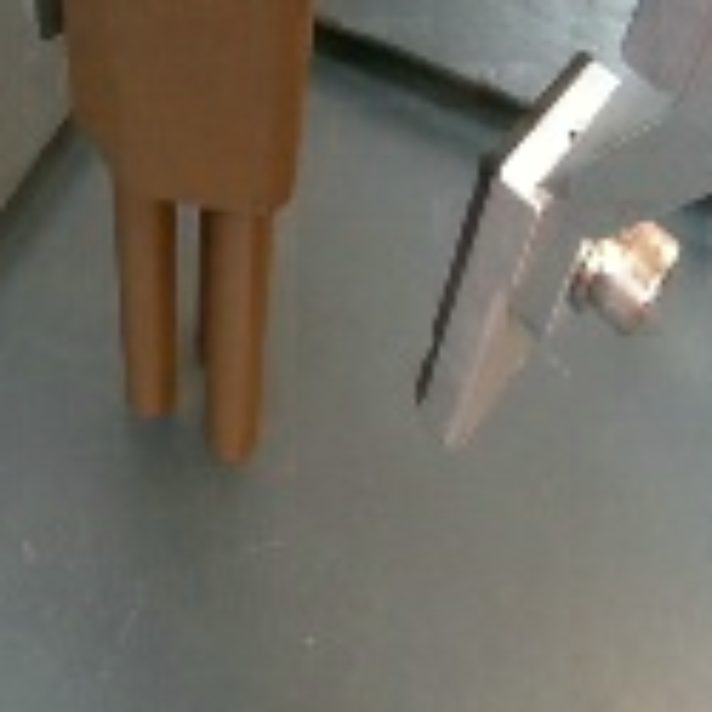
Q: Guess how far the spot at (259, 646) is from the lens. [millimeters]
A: 175 mm
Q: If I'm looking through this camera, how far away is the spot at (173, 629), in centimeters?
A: 17.4 cm
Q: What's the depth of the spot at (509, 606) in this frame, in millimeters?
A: 189 mm
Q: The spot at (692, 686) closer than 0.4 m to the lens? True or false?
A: true
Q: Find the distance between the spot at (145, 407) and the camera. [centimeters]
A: 19.1 cm
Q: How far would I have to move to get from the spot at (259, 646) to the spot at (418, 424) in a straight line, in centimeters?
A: 5.6 cm
